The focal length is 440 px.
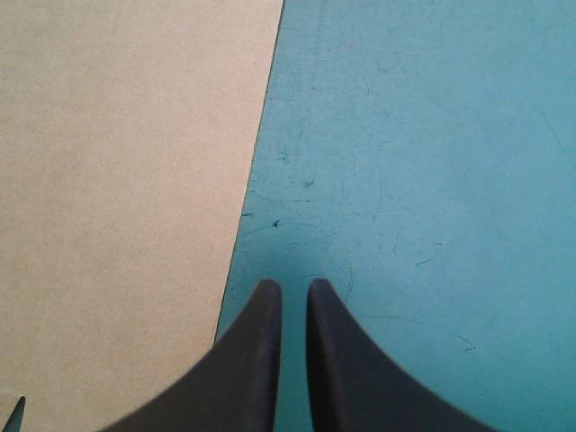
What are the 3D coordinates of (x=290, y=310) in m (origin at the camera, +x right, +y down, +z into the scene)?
(0.002, 0.070, 0.269)

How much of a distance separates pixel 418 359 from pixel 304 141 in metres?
0.15

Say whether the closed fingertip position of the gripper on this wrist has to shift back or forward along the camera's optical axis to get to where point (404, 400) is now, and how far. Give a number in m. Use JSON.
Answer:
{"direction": "back", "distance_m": 0.056}

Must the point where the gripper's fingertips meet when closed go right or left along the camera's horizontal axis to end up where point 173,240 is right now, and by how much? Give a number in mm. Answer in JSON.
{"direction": "left", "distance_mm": 71}

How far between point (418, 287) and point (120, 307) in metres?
0.18

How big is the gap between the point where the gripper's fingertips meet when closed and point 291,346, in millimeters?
156

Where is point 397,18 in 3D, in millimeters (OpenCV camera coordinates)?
(72, -116, 295)

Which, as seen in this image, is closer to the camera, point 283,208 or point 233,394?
point 233,394

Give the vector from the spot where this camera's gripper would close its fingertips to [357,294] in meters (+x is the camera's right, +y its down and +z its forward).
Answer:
(0.042, 0.028, 0.149)

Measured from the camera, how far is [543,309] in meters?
0.27

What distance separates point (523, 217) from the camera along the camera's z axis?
27.9 centimetres

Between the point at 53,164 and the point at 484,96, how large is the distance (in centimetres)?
27.6

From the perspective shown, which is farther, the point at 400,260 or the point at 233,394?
the point at 400,260

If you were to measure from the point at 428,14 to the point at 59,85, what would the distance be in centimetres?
24.3

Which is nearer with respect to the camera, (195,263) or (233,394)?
(233,394)

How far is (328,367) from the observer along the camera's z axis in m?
0.08

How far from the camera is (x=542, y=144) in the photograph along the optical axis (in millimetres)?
285

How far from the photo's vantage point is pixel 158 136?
0.925ft

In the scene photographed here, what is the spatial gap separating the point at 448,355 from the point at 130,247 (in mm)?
202

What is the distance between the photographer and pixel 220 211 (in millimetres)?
276

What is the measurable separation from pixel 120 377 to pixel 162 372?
24 mm

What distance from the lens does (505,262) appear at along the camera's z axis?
10.83 inches

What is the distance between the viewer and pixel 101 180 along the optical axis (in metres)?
0.28

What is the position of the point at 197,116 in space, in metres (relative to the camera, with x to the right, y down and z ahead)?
(-0.057, -0.050, 0.284)

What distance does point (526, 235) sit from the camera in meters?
0.28
